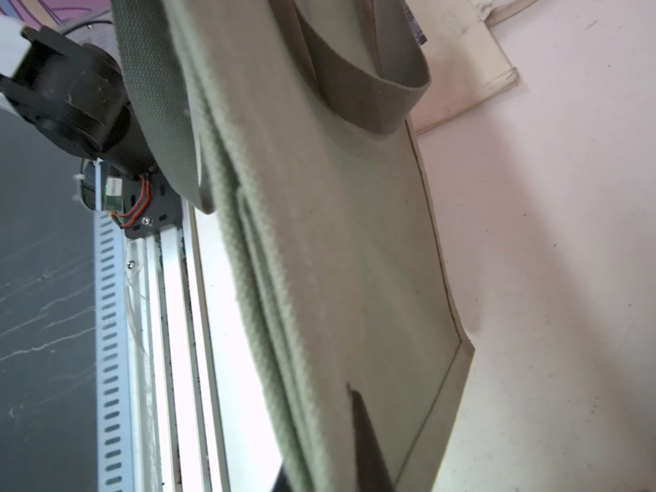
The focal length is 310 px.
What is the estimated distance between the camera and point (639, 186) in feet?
0.903

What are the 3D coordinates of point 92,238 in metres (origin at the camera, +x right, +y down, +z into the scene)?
(-0.293, -0.010, 0.391)

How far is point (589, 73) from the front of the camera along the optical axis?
31.0 cm

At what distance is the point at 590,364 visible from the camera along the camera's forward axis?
253 millimetres

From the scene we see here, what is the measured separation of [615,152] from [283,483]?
1.262ft

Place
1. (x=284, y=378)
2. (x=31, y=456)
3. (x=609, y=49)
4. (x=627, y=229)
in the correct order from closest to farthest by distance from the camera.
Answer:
1. (x=284, y=378)
2. (x=627, y=229)
3. (x=609, y=49)
4. (x=31, y=456)

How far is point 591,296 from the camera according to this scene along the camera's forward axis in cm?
26.4

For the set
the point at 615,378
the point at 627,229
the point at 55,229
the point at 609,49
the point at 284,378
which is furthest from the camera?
the point at 55,229

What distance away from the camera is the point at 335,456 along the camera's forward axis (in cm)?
6.8

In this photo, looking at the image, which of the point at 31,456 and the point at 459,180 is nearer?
the point at 459,180

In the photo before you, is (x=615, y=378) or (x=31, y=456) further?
(x=31, y=456)

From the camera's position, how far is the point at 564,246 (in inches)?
10.91

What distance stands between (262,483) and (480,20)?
0.482 meters

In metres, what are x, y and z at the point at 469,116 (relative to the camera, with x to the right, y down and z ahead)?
(0.154, -0.132, 0.325)

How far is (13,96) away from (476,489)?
480mm

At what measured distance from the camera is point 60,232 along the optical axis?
1.322 ft

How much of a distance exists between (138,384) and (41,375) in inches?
4.96

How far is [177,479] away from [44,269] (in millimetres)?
291

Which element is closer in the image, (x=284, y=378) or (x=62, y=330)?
(x=284, y=378)

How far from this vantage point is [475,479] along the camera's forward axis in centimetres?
25.1

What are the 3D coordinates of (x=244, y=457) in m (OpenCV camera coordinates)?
(-0.077, 0.183, 0.295)

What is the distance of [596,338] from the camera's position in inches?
10.08

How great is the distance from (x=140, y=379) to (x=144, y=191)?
19.9cm
